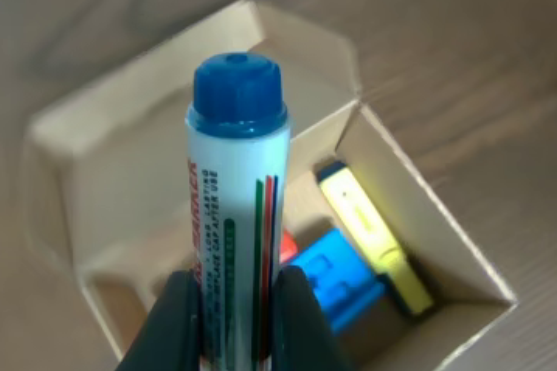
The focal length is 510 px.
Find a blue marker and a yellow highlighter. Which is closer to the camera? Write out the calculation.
Blue marker: pixel (238, 114), depth ≈ 7.1 cm
Yellow highlighter: pixel (348, 197), depth ≈ 36.6 cm
Depths: 7.1 < 36.6
Closer: blue marker
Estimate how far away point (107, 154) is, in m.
0.37
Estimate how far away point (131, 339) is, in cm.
27.8
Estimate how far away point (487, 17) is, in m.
0.42
